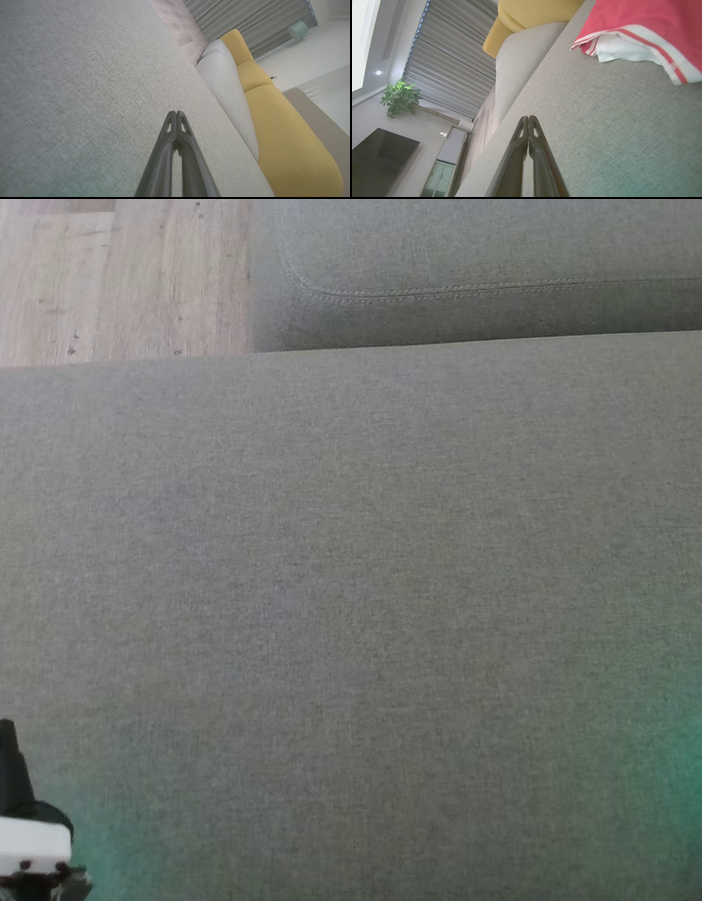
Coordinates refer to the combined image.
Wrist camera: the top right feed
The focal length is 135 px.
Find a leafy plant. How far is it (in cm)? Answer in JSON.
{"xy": [400, 100], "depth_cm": 265.9}
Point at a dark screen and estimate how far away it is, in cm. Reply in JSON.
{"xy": [379, 161], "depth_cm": 189.6}
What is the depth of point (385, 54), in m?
2.700
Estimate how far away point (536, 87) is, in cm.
32.0
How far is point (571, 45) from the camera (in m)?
0.275
